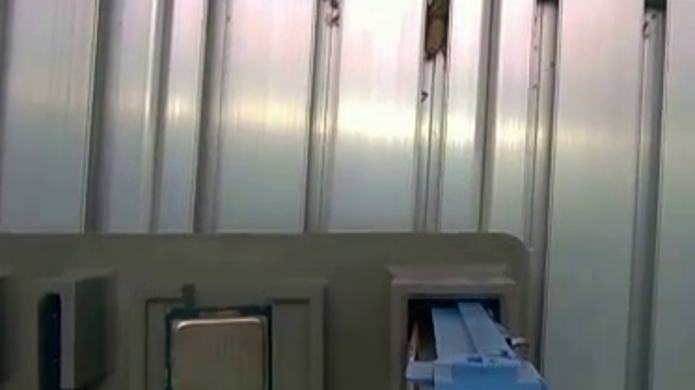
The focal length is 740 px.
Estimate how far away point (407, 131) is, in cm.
27.1
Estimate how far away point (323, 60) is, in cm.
27.6
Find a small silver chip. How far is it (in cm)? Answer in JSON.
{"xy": [218, 370], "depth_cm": 25.0}
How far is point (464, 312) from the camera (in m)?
0.203
